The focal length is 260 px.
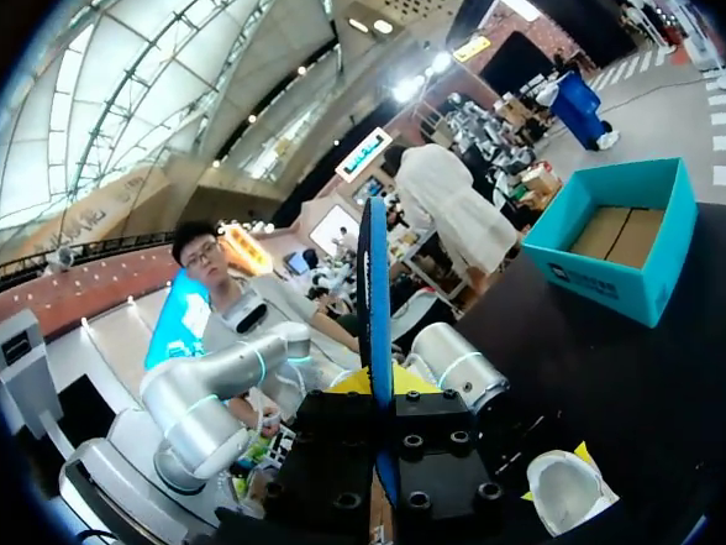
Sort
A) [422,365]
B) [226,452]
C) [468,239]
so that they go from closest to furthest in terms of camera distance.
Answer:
[226,452]
[422,365]
[468,239]

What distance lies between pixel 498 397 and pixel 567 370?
6.81 inches

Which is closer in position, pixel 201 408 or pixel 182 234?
pixel 201 408

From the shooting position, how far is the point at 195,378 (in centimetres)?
32.3

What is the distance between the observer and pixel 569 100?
161.7 centimetres

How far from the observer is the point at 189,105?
3.204 m

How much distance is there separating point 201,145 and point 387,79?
4.801 metres

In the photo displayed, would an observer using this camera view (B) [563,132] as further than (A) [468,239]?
Yes

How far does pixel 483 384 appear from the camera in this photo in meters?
0.336

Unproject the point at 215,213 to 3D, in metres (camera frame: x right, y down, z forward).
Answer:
(-3.762, -1.475, 5.720)

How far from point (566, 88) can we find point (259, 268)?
5612mm

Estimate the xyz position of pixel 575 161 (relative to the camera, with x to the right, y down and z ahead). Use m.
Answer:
(2.512, -1.346, 2.115)

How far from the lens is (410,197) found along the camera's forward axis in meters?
1.401

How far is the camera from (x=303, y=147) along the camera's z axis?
6.276 meters

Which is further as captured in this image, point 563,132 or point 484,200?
point 563,132

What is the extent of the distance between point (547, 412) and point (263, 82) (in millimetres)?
6237

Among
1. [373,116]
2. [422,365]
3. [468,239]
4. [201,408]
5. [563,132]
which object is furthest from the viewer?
[373,116]

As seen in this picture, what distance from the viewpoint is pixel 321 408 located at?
0.079 metres

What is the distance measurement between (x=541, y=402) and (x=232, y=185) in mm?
6773

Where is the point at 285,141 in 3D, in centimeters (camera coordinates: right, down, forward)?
(-206.7, -338.3, 596.9)

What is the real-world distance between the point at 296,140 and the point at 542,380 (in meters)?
7.090

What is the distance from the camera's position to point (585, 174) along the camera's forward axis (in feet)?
1.499

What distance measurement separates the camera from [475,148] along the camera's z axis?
395.0 cm
